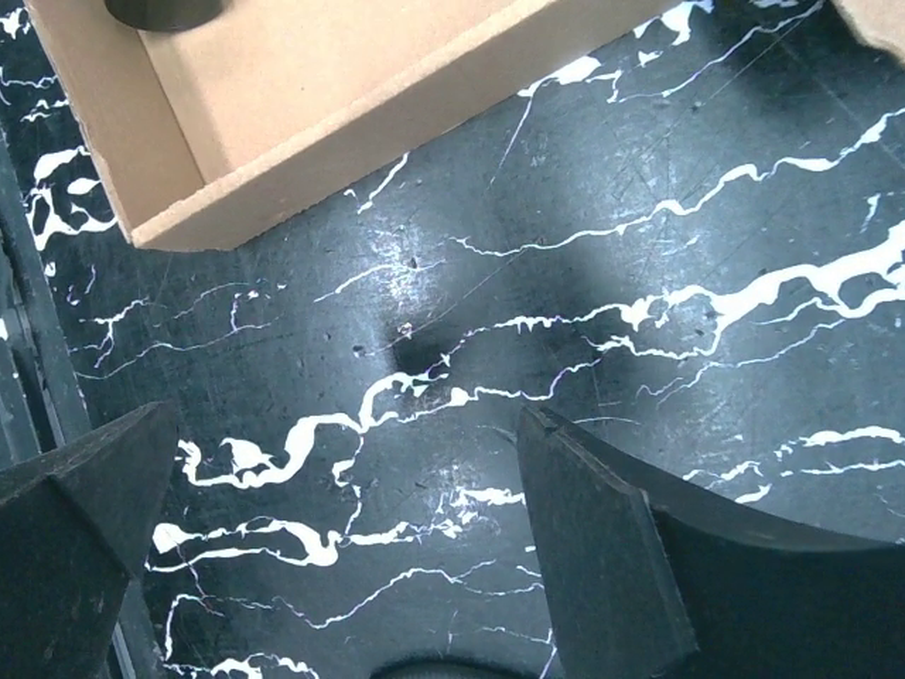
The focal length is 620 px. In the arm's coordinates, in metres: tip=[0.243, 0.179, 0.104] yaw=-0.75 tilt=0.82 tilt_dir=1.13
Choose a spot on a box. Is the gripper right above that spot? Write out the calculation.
Box: at (246, 112)
Where the gripper would land: (422, 367)
Error right in the image: about -0.070 m
Error up in the image: about 0.099 m
Image right, in the arm's axes = (cos(yaw), sin(yaw)) = (cos(-0.75), sin(-0.75)) = (0.732, -0.682)
Image up, in the arm's axes = (-sin(yaw), cos(yaw)) = (0.682, 0.732)
Move = error right * image right + error up * image up = -0.070 * (0.732, -0.682) + 0.099 * (0.682, 0.732) = (0.016, 0.120) m
Goal = tip + move = (0.243, 0.179) + (0.016, 0.120) = (0.259, 0.299) m
Distance to move = sqrt(0.016^2 + 0.120^2) = 0.121 m
Lined up (within 0.02 m)? 0.121 >= 0.02, so no
